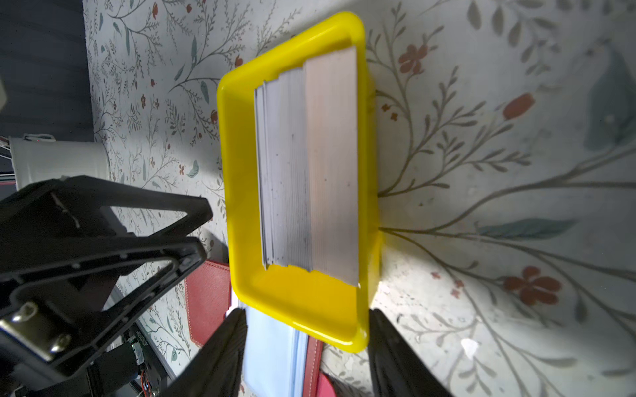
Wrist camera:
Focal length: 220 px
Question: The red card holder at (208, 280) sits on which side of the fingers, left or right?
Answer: Confirmed: left.

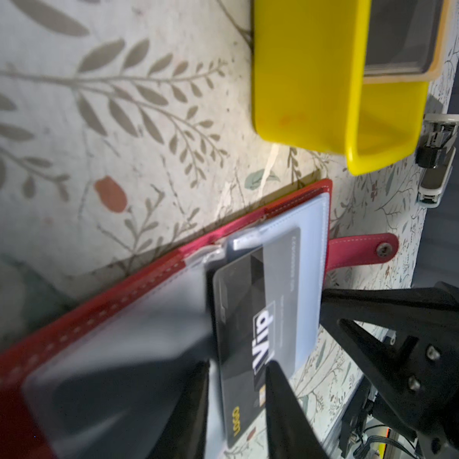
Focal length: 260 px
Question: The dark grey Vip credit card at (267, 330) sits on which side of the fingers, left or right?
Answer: Confirmed: right.

